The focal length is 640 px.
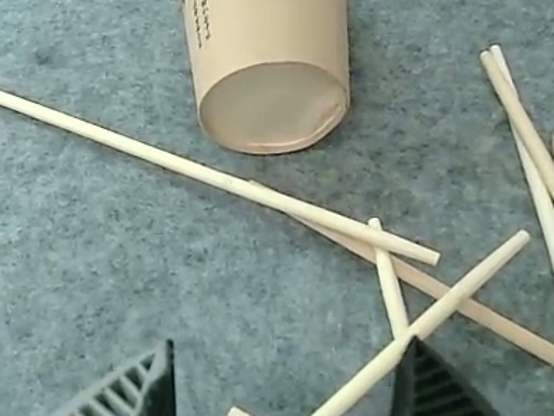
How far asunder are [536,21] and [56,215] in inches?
7.14

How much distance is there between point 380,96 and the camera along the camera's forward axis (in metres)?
0.222

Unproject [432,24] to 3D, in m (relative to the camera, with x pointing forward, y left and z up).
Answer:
(0.238, -0.055, 0.065)

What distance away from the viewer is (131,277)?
0.185 metres

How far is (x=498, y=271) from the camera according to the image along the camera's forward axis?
0.195 metres

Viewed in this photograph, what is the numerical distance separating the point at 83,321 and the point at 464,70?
6.01 inches

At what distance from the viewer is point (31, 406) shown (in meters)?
0.165

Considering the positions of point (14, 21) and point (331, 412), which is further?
point (14, 21)

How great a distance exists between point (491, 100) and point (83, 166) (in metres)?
0.138

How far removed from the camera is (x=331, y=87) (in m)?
0.191

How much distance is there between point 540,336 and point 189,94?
13.3cm

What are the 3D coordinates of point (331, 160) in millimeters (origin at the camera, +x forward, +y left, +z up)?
(210, -17, 15)

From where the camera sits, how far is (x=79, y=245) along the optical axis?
7.42 inches

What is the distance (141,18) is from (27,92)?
0.049 metres

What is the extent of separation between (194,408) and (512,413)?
8.5 cm

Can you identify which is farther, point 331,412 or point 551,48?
point 551,48

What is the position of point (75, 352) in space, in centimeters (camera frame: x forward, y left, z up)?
(17.3, 5.6, -4.0)

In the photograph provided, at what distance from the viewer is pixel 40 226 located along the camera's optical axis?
7.49 inches

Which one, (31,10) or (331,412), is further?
(31,10)

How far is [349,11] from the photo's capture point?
24.0cm

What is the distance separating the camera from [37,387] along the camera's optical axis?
168mm
